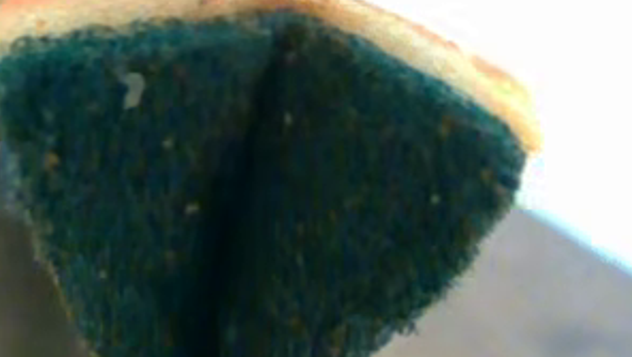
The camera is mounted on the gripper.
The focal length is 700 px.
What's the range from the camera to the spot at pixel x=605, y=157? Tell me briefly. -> From the viewpoint of this photo, the spot at pixel x=605, y=157 is 48.1cm away.
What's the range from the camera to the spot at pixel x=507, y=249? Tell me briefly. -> From the viewpoint of this photo, the spot at pixel x=507, y=249 is 55.6cm away.
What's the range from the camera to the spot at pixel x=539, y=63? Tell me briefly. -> From the viewpoint of this photo, the spot at pixel x=539, y=63 is 42.7cm away.
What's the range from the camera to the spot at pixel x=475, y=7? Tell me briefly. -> From the viewpoint of this photo, the spot at pixel x=475, y=7 is 40.6cm away.
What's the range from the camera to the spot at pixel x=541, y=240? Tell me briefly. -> From the viewpoint of this photo, the spot at pixel x=541, y=240 is 57.8cm away.
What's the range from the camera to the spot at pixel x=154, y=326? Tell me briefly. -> From the viewpoint of this photo, the spot at pixel x=154, y=326 is 6.7cm away.
